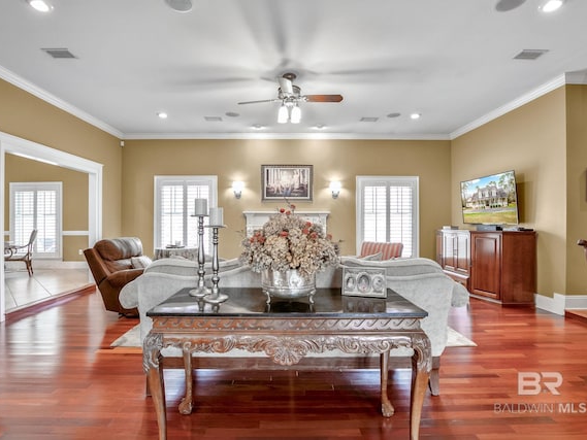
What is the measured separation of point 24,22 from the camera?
3.28m

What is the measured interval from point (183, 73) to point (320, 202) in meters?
4.02

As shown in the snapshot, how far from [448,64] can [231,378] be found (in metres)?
4.27

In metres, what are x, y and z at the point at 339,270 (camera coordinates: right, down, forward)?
(0.34, 0.37, 2.50)

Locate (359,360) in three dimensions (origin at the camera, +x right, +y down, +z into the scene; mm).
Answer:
(466, 991, 2418)

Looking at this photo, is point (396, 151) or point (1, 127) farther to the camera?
point (396, 151)

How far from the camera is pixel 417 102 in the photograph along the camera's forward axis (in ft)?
18.2

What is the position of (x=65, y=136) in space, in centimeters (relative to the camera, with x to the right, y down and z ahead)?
(-378, -138, 563)

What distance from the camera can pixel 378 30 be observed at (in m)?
3.45

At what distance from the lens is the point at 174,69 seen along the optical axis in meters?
4.33

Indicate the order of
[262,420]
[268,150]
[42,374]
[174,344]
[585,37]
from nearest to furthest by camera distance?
[174,344]
[262,420]
[42,374]
[585,37]
[268,150]

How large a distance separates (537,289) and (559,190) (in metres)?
1.48

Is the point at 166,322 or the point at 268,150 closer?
the point at 166,322

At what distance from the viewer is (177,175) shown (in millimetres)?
7512

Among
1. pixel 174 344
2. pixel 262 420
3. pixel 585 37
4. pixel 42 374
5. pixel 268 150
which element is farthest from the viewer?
pixel 268 150

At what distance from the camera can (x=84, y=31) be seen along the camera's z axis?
3.44 m

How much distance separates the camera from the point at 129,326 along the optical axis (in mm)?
4156

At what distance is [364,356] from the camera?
2432mm

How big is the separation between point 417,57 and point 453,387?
11.5ft

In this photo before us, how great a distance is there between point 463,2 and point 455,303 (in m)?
2.59

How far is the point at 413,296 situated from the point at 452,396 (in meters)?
0.80

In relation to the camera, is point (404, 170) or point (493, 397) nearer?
point (493, 397)

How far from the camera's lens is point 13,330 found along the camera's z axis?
397cm
